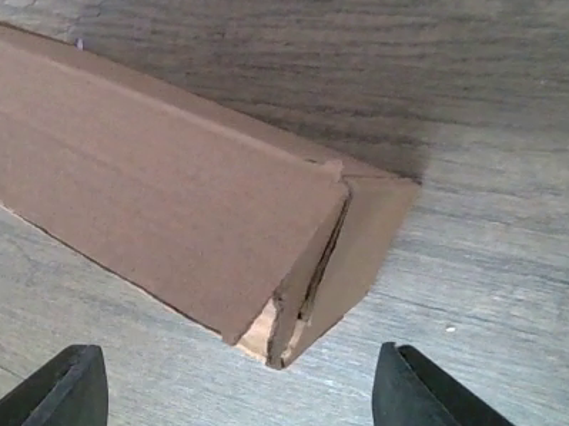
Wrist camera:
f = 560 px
Please compare the surface at 293,401 and the surface at 22,251 and say which is nearer to the camera.
the surface at 293,401
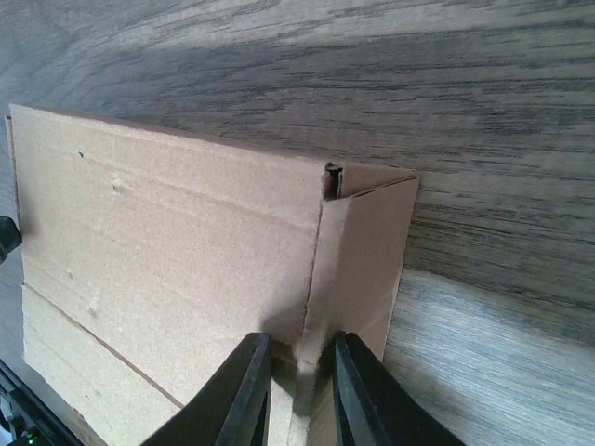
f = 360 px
Please compare the surface at 262,68 and the surface at 217,150 and say which is nearer to the camera.
the surface at 217,150
